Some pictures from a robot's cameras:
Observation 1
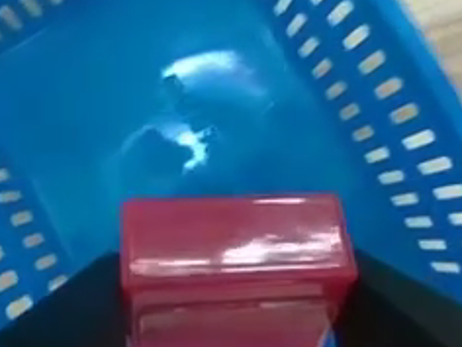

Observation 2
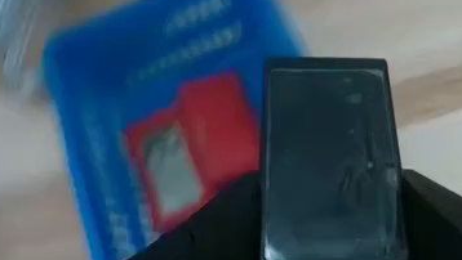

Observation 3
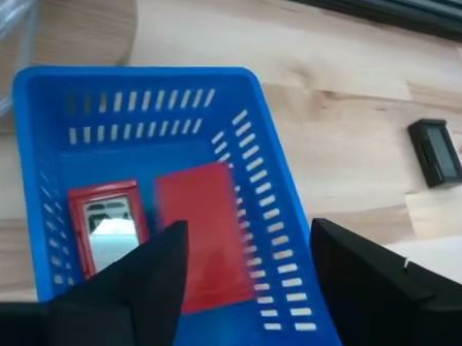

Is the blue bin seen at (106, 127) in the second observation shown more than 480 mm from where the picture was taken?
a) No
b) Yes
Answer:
a
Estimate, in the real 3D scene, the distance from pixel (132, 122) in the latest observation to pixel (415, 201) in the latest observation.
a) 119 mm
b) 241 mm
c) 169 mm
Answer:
b
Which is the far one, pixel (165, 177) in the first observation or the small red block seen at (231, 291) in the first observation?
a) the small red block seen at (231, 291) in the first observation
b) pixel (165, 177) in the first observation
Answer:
b
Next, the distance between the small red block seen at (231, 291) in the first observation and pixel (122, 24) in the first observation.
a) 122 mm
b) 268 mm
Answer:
a
